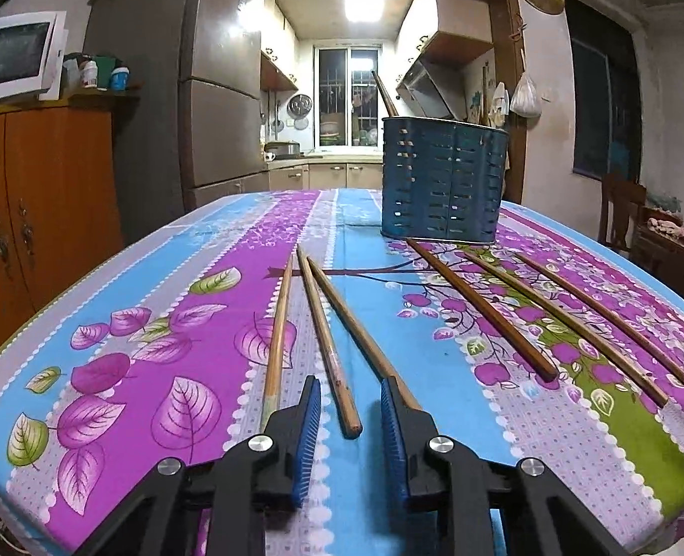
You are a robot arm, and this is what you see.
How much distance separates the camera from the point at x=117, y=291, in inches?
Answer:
Around 9.2 in
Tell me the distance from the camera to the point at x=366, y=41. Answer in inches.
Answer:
Around 111.4 in
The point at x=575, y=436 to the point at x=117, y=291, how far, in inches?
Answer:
Around 13.8 in
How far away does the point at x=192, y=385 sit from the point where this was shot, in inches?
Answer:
Around 5.2 in
